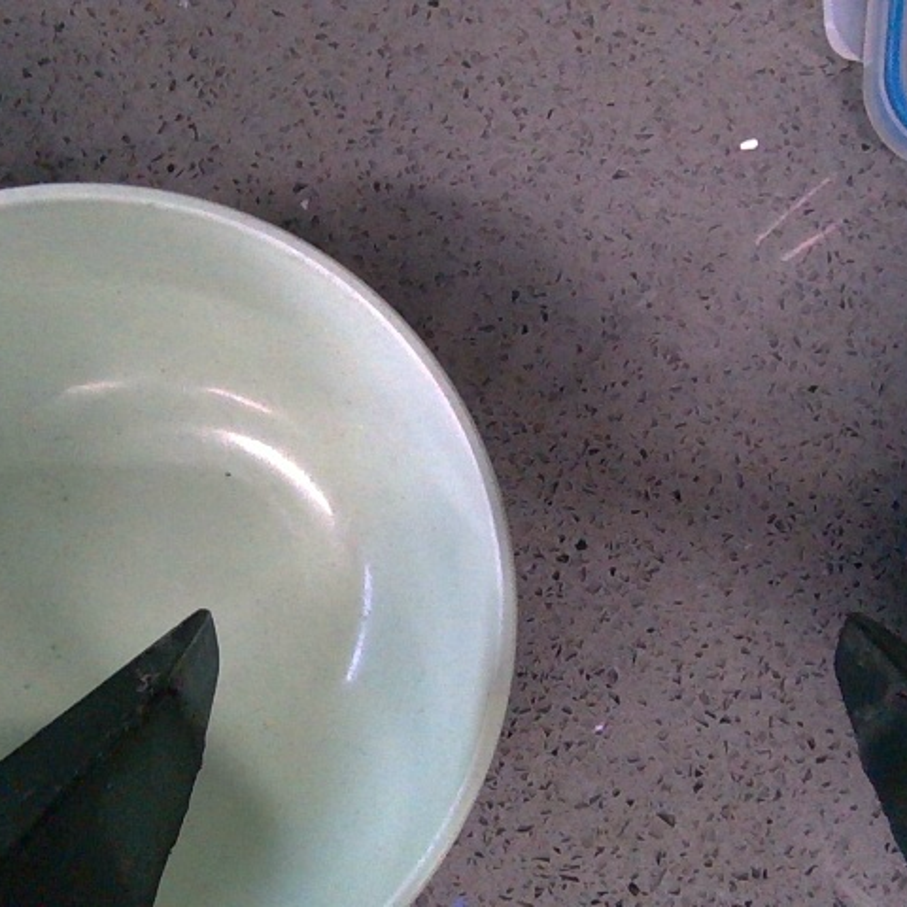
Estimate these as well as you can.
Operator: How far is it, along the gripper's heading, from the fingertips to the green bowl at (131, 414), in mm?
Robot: 69 millimetres.
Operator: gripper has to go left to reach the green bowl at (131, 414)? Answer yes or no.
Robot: Yes.
